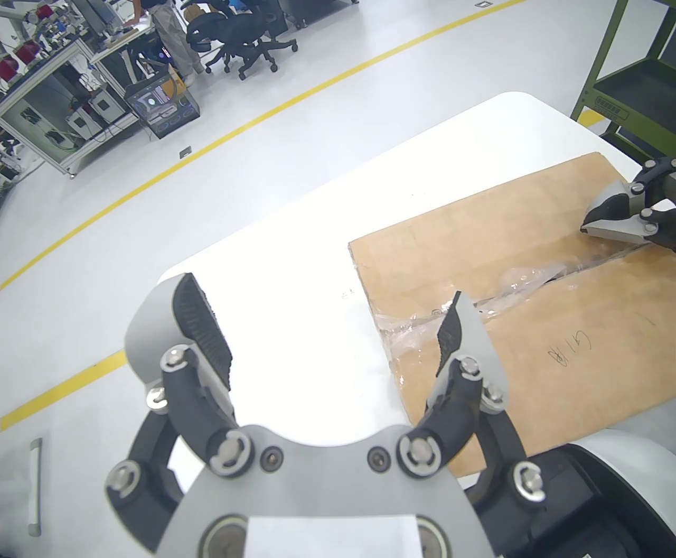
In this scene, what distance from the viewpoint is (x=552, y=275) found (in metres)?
0.227

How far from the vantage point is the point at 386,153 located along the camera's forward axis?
0.582 metres

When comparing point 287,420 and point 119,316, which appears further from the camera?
point 119,316

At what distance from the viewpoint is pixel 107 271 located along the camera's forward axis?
5.523 ft

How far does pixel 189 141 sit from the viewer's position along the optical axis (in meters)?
2.179

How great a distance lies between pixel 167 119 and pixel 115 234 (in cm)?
125.4

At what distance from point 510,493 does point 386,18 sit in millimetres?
3616

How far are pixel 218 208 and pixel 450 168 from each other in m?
1.527

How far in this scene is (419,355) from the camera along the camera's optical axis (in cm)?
22.8

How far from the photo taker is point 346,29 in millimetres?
2448

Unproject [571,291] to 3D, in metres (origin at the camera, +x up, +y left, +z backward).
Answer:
(-0.009, -0.219, -0.216)

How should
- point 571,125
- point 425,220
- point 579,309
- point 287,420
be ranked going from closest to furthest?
point 579,309, point 425,220, point 287,420, point 571,125

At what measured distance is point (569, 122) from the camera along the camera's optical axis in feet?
1.604

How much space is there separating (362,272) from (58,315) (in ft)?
7.744

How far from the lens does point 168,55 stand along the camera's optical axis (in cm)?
247.0

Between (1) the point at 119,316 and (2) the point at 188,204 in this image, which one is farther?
(2) the point at 188,204

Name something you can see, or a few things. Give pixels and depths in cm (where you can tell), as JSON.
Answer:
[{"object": "green metal rack", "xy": [634, 68]}, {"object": "tape", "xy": [529, 277], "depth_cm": 23.2}, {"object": "box", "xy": [529, 344], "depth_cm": 20.9}]

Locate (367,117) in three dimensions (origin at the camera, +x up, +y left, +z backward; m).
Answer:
(1.126, -0.263, -1.696)
